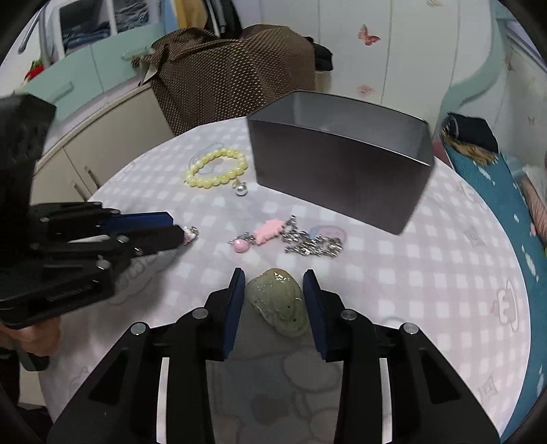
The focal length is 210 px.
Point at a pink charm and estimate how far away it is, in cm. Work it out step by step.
Location: (272, 229)
Edge pixels: (255, 238), (284, 221)
Size in the image = sqrt((284 - 255)^2 + (238 - 221)^2) = 34 px
Physical size ≈ 2.5 cm
Depth = focal length * physical size / size in the image = 210 * 2.5 / 34 = 15.4 cm
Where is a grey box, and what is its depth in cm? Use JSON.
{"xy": [358, 159], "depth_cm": 12.3}
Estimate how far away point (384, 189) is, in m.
0.13
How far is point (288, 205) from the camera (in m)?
0.18
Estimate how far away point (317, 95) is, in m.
0.19
